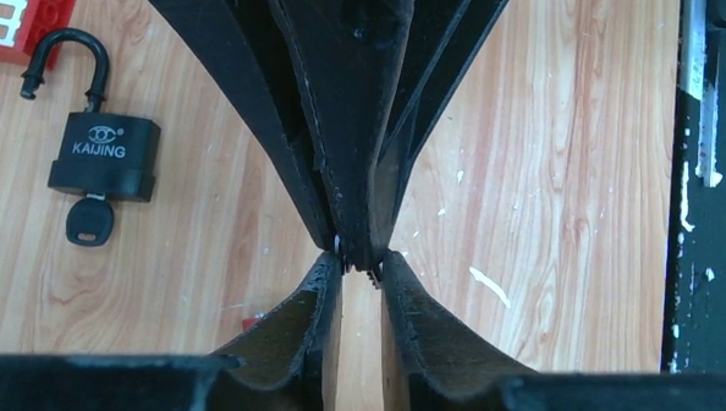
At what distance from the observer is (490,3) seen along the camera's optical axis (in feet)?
0.38

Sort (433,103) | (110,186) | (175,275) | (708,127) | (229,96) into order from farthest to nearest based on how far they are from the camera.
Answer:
(708,127) > (175,275) > (110,186) > (433,103) > (229,96)

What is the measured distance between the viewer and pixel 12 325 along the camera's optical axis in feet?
1.04

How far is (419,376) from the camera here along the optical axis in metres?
0.07

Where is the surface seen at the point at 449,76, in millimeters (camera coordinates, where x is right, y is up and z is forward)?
(20, 30, 123)

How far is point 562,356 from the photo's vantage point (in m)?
0.32

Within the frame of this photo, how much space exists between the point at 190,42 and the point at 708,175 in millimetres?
359

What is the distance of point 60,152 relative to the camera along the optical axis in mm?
311

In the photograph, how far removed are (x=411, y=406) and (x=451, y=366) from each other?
1.1 cm

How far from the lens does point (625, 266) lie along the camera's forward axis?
0.33 metres

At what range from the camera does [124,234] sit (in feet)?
1.07

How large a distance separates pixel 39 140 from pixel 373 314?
23.7cm

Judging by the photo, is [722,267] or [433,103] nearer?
[433,103]

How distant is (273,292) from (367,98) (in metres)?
0.26

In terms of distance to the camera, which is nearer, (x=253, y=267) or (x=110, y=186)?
(x=110, y=186)

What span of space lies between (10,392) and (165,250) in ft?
1.01

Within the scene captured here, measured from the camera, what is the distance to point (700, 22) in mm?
356

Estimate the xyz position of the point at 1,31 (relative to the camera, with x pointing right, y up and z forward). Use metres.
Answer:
(-0.234, 0.113, 0.339)

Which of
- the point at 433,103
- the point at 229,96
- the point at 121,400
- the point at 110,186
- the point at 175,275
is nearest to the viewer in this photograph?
the point at 121,400

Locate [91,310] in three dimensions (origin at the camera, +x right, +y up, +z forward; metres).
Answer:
(-0.165, -0.063, 0.320)

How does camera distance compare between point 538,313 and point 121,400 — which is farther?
point 538,313

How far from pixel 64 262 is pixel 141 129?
96mm

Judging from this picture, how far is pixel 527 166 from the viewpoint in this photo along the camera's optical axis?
0.34 m
